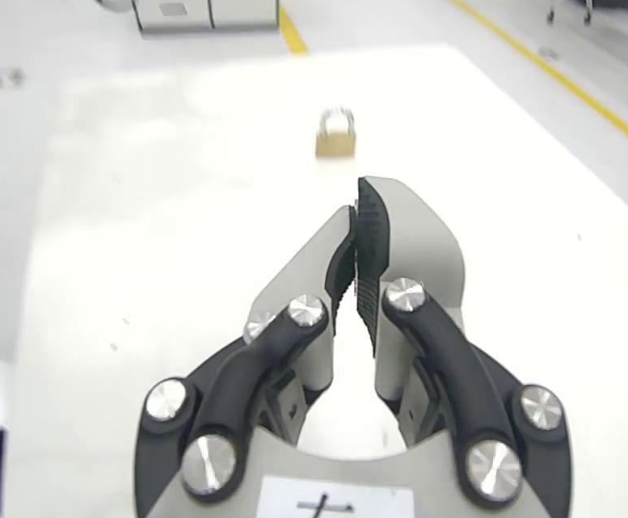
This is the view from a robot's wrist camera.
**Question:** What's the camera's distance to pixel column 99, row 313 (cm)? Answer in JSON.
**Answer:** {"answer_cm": 32.1}

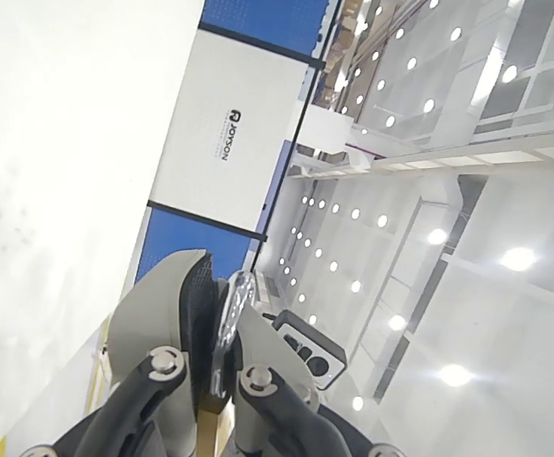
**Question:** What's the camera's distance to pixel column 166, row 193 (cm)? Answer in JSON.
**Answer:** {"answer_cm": 283.1}

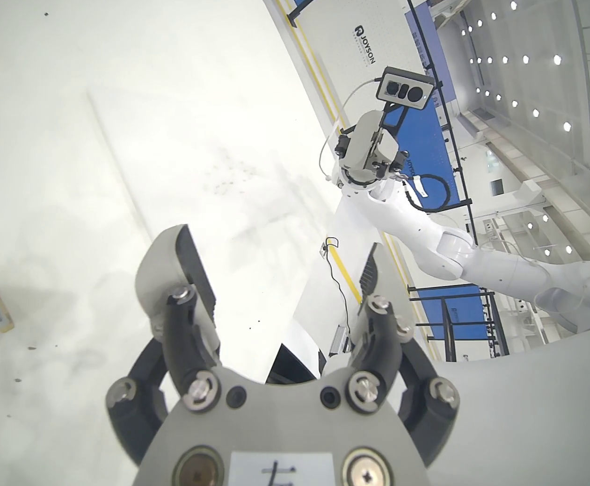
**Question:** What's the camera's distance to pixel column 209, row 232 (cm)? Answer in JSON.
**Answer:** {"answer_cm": 29.6}

